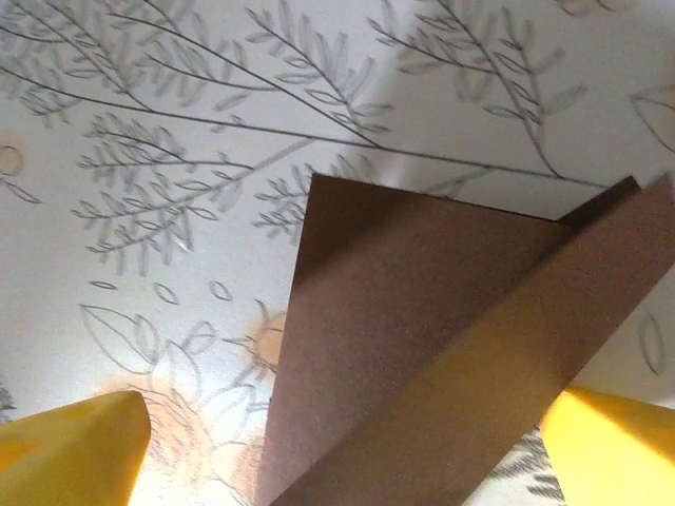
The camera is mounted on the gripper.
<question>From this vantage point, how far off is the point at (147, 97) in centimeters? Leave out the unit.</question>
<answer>10.1</answer>
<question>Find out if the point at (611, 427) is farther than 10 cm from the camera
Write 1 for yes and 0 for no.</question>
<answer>0</answer>
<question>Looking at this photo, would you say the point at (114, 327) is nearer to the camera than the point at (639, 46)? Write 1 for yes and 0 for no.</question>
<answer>0</answer>
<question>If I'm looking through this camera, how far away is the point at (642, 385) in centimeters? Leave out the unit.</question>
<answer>9.0</answer>
